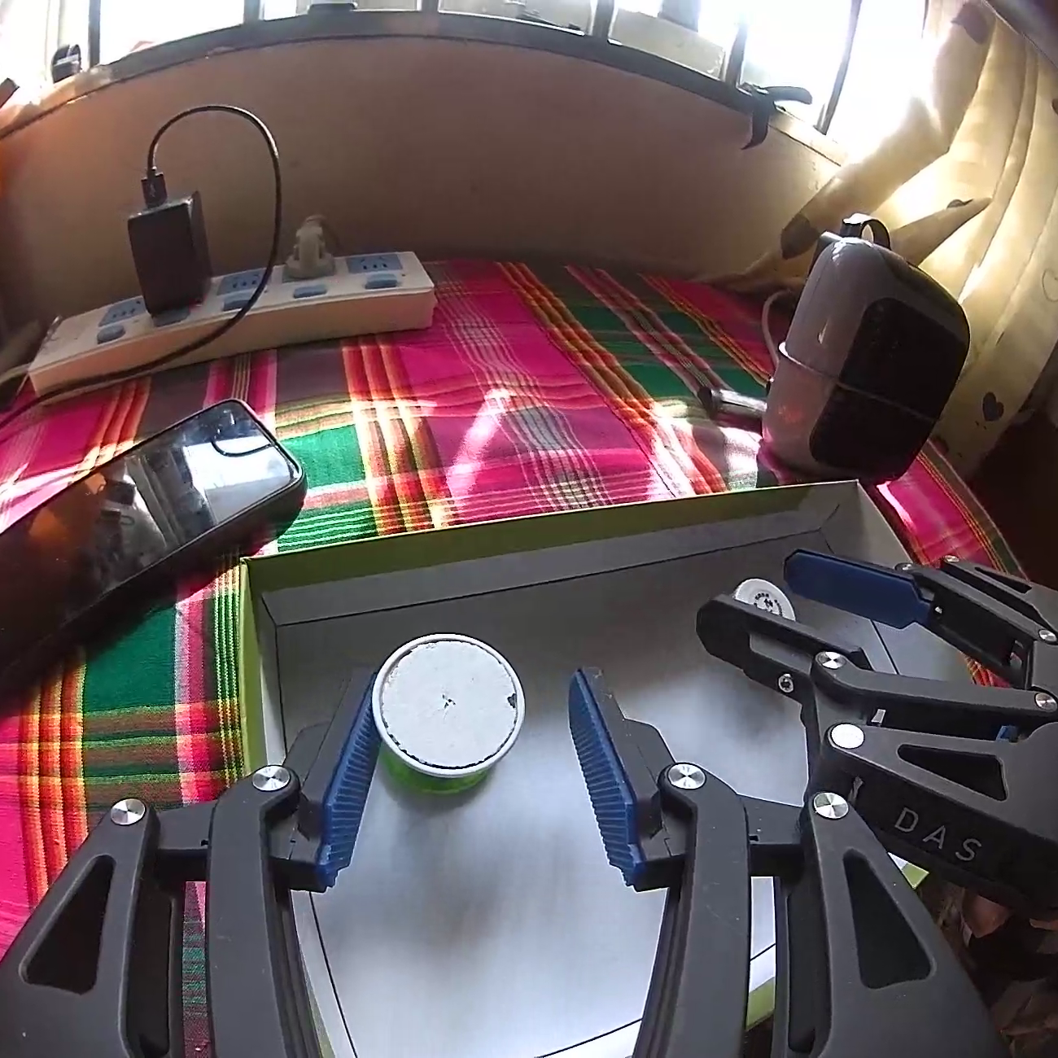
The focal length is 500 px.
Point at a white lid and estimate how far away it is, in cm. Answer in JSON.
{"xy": [449, 705], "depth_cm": 10.7}
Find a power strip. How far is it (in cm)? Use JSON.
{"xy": [286, 321], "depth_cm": 23.8}
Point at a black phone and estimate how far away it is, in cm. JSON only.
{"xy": [126, 530], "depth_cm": 15.1}
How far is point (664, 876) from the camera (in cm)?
6.4
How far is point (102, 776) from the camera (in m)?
0.11
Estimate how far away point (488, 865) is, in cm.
11.2
